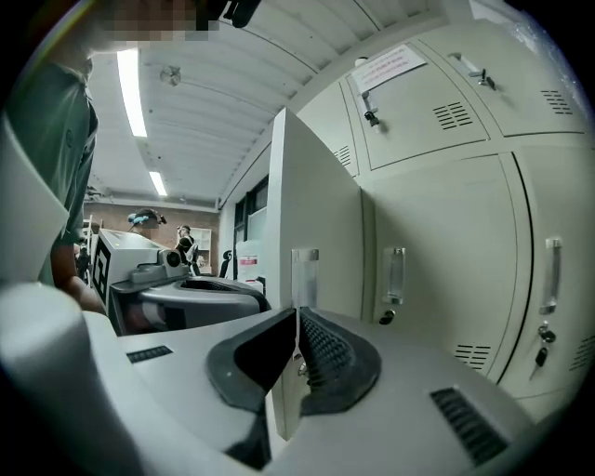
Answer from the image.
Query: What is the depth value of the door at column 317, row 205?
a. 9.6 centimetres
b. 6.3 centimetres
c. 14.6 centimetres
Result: c.
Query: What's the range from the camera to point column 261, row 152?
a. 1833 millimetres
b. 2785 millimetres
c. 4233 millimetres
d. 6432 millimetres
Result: a.
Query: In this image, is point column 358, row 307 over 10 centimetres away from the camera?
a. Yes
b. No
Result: a.
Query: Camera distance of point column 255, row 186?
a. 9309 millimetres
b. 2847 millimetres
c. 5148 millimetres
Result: b.
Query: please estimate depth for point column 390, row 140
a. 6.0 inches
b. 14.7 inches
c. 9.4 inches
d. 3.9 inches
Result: c.
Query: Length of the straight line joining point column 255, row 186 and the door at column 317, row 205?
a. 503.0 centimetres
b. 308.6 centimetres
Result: b.
